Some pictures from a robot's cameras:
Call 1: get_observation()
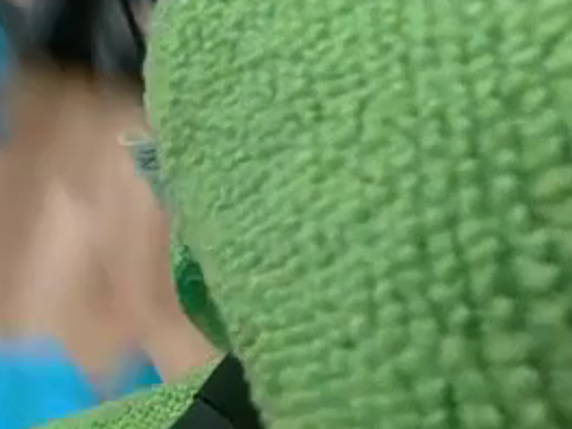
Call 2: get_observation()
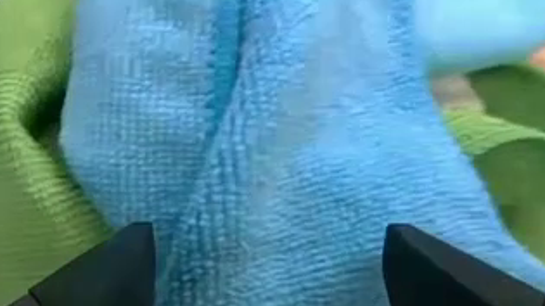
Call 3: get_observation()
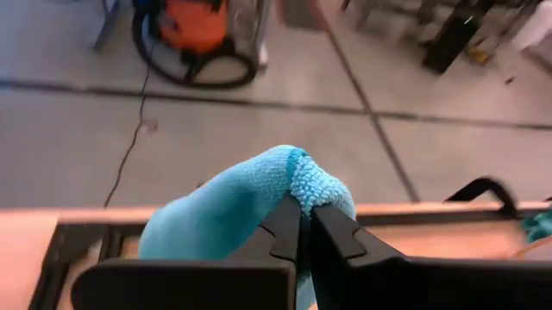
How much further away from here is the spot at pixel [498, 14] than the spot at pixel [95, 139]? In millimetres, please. 2942 mm
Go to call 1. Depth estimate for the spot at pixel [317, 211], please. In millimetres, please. 66 mm
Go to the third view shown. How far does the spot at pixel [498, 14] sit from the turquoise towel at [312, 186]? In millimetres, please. 6015 mm
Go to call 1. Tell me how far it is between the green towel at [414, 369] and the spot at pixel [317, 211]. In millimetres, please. 17 mm
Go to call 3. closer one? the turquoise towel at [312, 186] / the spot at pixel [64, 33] the turquoise towel at [312, 186]
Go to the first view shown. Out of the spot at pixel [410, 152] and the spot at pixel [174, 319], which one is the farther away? the spot at pixel [174, 319]
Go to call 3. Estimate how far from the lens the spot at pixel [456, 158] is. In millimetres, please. 2158 mm
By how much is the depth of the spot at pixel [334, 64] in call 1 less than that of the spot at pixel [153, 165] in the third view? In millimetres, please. 1383 mm
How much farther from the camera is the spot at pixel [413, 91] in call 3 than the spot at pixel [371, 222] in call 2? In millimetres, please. 2584 mm
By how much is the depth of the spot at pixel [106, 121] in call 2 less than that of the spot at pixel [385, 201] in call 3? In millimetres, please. 1569 mm
